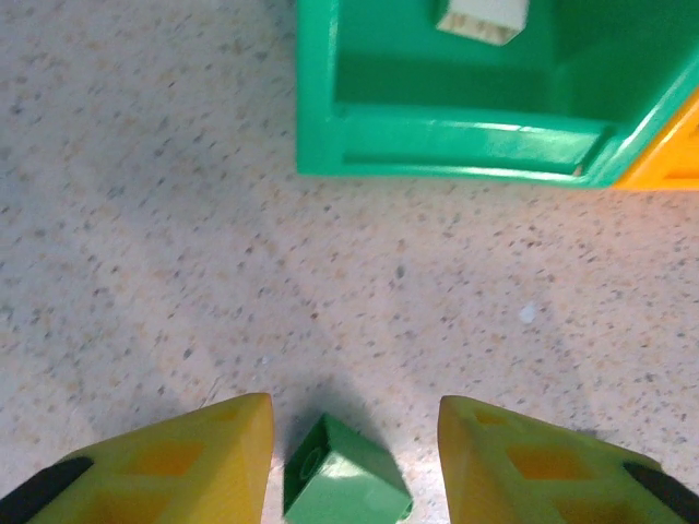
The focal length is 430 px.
Q1. Is the cream-white plastic brick seen at 481,16 at a distance of at most 11 cm from the gripper's fingertips, in a straight line? Return a boolean.
A1. false

Q2. Left or right: which way does the cream-white plastic brick seen at 481,16 travel to reach the small green plastic brick seen at 347,486 in this shot?
A2. left

Q3. Compared with the cream-white plastic brick seen at 481,16, is the small green plastic brick seen at 347,486 down or up in the picture?
A3. down

